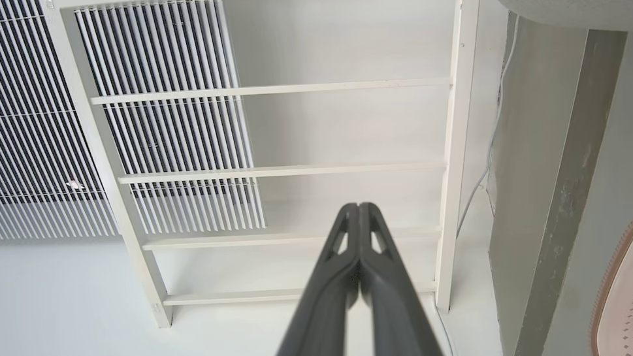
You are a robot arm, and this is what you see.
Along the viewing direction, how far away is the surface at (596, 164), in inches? 22.7 inches.
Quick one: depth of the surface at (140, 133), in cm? 93.0 centimetres.
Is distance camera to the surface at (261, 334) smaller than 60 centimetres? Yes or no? No.
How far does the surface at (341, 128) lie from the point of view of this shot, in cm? 101.2 centimetres.
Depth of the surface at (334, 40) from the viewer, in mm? 920 millimetres.
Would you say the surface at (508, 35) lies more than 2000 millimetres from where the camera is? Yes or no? No.
